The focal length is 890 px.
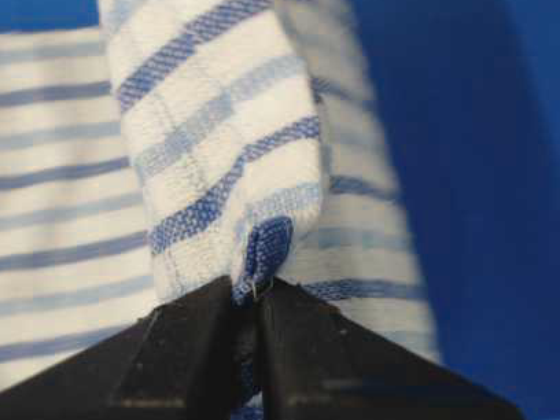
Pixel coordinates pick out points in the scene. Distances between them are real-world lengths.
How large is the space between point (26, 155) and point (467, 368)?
141 millimetres

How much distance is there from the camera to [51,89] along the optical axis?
265 mm

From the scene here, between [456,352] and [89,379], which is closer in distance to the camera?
[89,379]

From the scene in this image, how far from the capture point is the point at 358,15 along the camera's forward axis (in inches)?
11.72

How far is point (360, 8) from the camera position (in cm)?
29.9

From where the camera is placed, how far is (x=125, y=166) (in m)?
0.26

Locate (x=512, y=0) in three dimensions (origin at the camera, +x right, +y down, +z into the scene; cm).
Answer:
(7.7, -6.9, 30.3)

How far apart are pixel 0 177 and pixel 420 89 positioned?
0.435ft

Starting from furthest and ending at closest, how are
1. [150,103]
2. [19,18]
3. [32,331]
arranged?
[19,18] > [32,331] > [150,103]

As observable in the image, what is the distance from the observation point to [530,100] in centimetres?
28.9

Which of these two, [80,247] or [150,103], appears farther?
[80,247]

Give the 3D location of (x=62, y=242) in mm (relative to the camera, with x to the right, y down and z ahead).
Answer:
(-61, 9, 249)

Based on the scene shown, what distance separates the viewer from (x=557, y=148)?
0.28 metres

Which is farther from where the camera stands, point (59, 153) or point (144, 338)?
point (59, 153)

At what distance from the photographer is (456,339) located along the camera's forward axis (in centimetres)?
25.9

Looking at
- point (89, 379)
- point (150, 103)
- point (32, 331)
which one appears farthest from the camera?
point (32, 331)

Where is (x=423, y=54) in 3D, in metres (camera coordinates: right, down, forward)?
(0.046, -0.050, 0.294)

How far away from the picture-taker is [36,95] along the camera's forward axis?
0.867 feet

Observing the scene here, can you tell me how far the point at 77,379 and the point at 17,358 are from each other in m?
0.15

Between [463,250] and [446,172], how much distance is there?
0.03 metres

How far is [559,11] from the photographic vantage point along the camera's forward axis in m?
0.30

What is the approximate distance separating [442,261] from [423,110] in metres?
0.05

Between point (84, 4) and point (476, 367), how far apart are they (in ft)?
0.55
